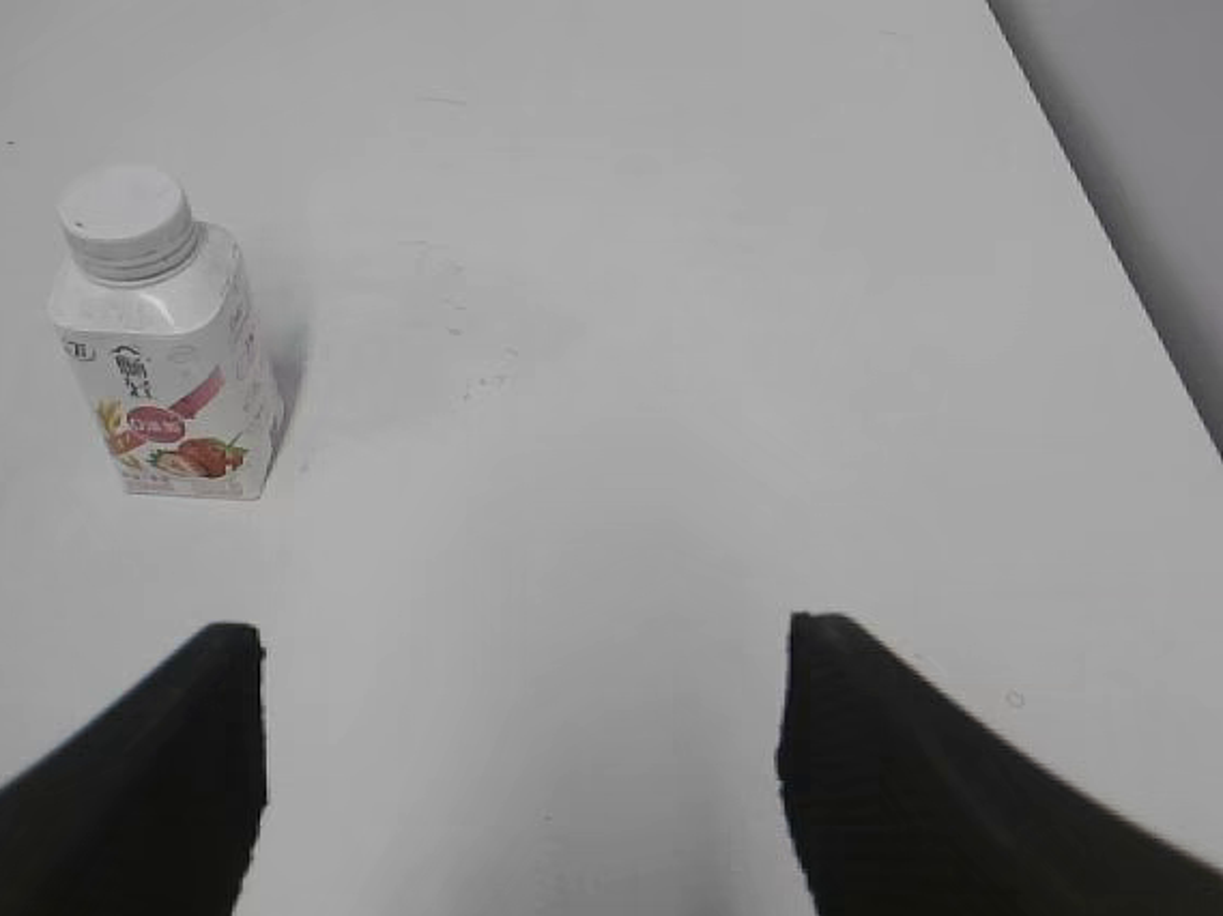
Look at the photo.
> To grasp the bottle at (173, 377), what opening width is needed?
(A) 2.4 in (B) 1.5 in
A
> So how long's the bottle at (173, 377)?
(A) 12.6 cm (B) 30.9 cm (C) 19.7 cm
A
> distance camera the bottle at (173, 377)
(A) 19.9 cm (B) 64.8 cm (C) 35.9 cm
C
